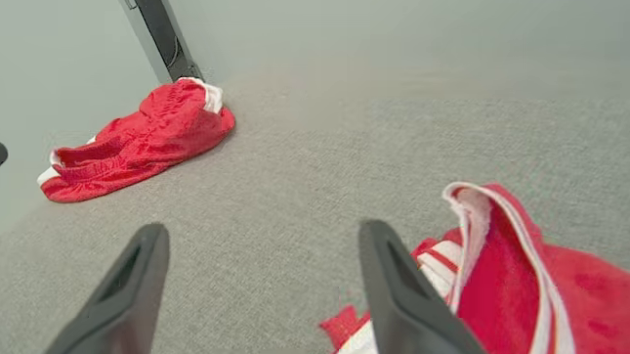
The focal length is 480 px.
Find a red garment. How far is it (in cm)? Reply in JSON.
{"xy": [182, 120], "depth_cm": 41.9}
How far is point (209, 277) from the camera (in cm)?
30.0
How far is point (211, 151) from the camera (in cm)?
44.1
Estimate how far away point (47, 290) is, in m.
0.37
